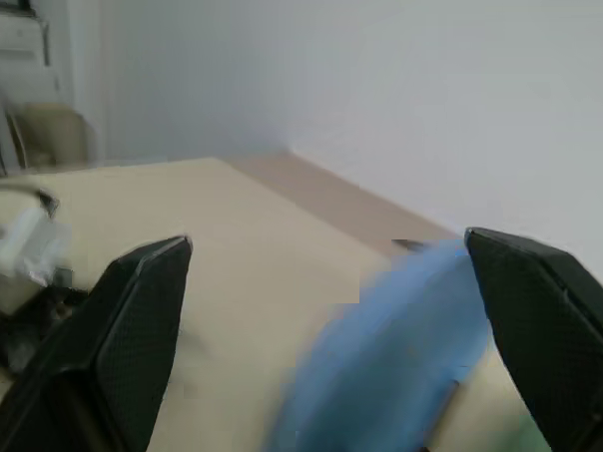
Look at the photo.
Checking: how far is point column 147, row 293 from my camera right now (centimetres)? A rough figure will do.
7 cm
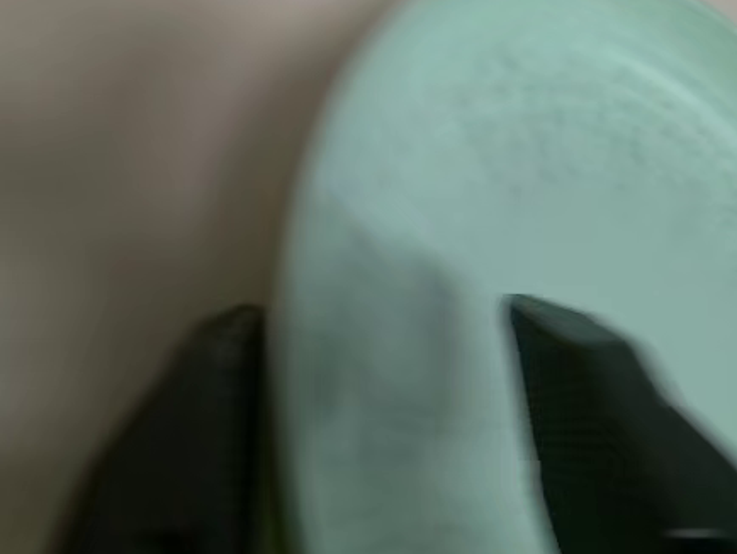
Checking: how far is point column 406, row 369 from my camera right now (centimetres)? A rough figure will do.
11 cm
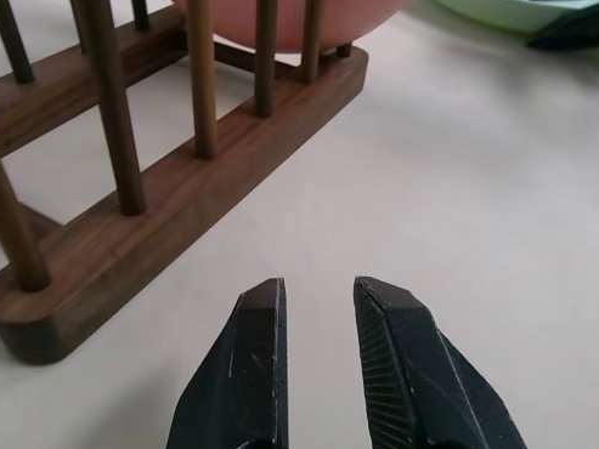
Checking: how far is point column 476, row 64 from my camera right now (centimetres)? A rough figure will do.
29 cm
